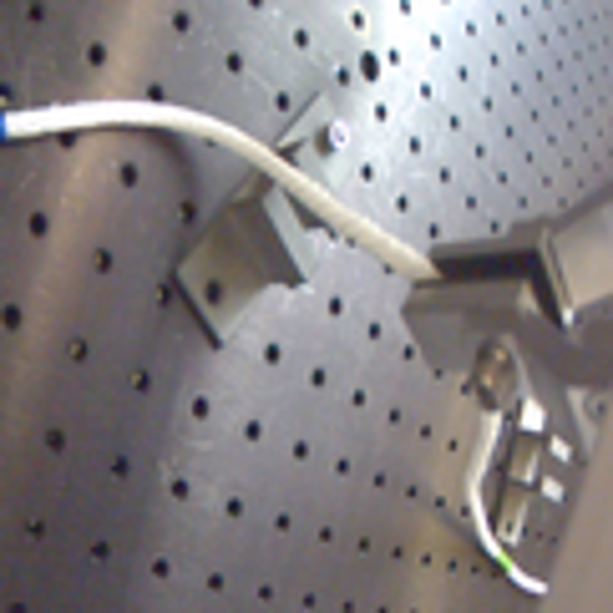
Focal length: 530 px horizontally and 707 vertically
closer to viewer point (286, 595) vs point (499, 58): Point (286, 595).
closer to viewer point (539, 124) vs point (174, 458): Point (174, 458).
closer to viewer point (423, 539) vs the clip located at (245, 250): The clip located at (245, 250).
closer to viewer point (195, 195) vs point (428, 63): Point (195, 195).
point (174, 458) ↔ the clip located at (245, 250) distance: 6.5 cm.
